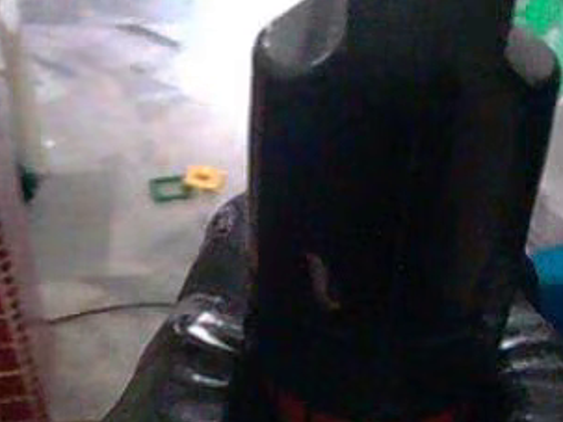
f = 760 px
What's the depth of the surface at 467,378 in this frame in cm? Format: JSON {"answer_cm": 6.4}
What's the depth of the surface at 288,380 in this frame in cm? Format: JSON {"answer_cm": 6.6}
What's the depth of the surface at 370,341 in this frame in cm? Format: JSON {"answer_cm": 6.1}
